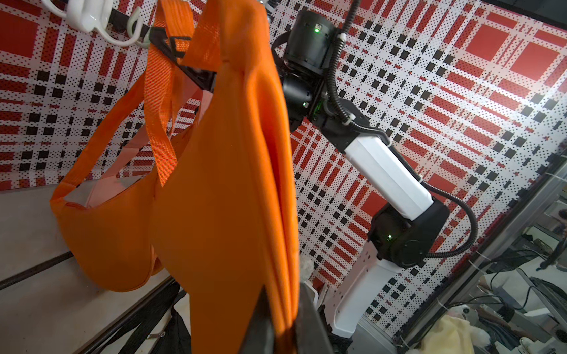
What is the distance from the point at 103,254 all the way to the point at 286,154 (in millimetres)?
479

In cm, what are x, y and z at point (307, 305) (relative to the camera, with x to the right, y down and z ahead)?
(0.8, 4.1, 8.0)

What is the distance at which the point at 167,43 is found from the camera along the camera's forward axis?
0.251 meters

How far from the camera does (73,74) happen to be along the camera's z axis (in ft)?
1.755

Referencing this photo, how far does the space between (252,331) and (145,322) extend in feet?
1.701

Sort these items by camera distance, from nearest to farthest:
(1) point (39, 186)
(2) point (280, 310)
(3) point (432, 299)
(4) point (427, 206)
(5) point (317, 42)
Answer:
(2) point (280, 310) < (5) point (317, 42) < (4) point (427, 206) < (1) point (39, 186) < (3) point (432, 299)

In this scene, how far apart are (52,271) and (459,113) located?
1025 millimetres

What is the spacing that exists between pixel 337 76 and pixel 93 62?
0.683 m

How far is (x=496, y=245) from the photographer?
622 millimetres

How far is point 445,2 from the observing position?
61.2 centimetres

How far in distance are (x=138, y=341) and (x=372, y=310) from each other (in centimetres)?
69.2

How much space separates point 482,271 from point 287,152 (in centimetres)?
82.7

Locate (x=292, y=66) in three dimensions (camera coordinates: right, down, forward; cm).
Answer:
(1.2, -13.6, 29.4)

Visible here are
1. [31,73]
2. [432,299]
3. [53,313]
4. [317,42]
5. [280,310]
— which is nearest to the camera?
[280,310]

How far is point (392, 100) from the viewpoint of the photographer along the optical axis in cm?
69.3

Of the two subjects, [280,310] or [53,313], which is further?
[53,313]

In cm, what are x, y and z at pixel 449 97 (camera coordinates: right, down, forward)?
(46.9, -21.3, 63.8)

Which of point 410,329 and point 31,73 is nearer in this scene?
point 31,73

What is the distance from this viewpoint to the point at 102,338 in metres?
0.396

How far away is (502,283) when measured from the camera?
65.4 cm

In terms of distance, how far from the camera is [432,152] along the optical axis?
672 mm

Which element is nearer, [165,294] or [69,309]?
[69,309]

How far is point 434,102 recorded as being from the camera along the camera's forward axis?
0.653 meters
